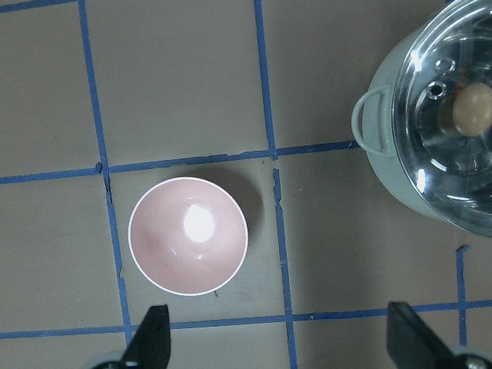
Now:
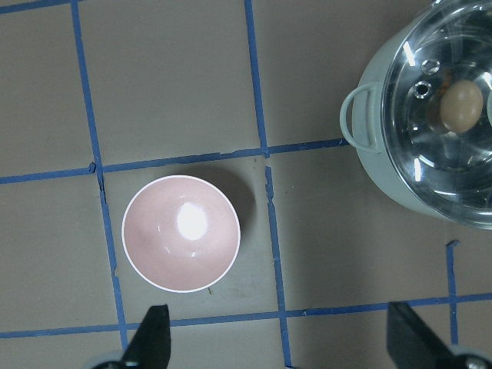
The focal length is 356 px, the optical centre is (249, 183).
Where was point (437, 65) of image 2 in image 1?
[452, 65]
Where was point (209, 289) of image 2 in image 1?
[215, 292]
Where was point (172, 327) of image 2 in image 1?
[177, 329]
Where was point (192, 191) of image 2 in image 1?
[199, 193]
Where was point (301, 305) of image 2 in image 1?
[308, 309]
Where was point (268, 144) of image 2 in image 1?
[276, 146]
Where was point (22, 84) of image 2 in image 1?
[29, 84]
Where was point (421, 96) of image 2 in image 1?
[435, 97]
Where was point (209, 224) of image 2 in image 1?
[216, 226]
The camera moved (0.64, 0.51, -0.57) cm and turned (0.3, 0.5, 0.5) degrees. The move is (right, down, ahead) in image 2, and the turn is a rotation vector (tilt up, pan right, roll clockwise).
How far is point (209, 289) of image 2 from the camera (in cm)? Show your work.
Same point in image 1: (215, 292)
Lens distortion: small
With the camera's turn undone = (215, 292) rotated by (-0.3, -0.5, -0.5) degrees = (213, 294)
Parallax in y = 294 - 289 = 5 px, too small to triangulate
Estimated depth ≈ 51.9 cm
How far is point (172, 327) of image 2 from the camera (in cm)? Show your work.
Same point in image 1: (177, 329)
Lens distortion: small
With the camera's turn undone = (177, 329) rotated by (-0.3, -0.5, -0.5) degrees = (175, 332)
Parallax in y = 332 - 327 = 5 px, too small to triangulate
Estimated depth ≈ 52.8 cm
